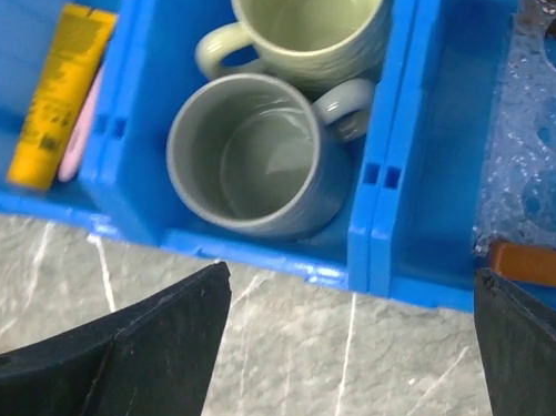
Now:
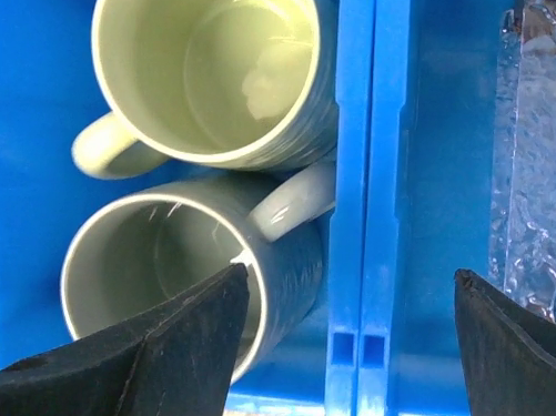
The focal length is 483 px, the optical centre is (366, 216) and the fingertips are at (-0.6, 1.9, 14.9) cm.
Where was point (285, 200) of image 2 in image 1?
[339, 95]
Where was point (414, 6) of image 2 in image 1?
out of view
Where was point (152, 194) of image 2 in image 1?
[250, 75]
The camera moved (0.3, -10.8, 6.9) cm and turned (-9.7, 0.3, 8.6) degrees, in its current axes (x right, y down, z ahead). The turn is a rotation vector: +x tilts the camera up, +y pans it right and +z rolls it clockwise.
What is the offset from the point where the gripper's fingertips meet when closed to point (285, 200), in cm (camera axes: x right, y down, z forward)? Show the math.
Same point in image 1: (339, 95)
Lens distortion: small
Corrected for the turn = (339, 95) rotated by (9.7, -0.3, -8.6) degrees = (310, 10)
Disparity in y = 10 - 200 = -190 px
Pixels from centre = 10 - 216 = -206 px
Depth = (focal length * move down - pixels from centre * move ahead) / disparity = (483 * (-10.8) - (-206) * 6.9) / (-190) = (-5216.4 - (-1421.4)) / (-190) = -3795 / (-190) = 20.0 cm
Right of the camera = (x - centre x) * depth / focal length = (285 - 366) * 20.0 / 483 = -3.4 cm
Down from the camera = (y - centre y) * depth / focal length = (200 - 216) * 20.0 / 483 = -0.7 cm
From the fingertips = (right, down, depth) - fingertips = (-3.4, -0.7, 20.0) - (-0.6, 1.9, 14.9) = (-2.8, -2.6, 5.1) cm
Is that point where the fingertips would close? no
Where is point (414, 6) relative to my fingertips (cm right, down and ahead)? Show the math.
Same point in image 1: out of view, so can't triangulate
Depth: about 17.2 cm
Right of the camera = (x - centre x) * depth / focal length = (414 - 366) * 17.2 / 483 = 1.7 cm
Down from the camera = (y - centre y) * depth / focal length = (6 - 216) * 17.2 / 483 = -7.5 cm
From the fingertips = (right, down, depth) - fingertips = (1.7, -7.5, 17.2) - (-0.6, 1.9, 14.9) = (2.3, -9.4, 2.3) cm
Is that point where the fingertips would close? no
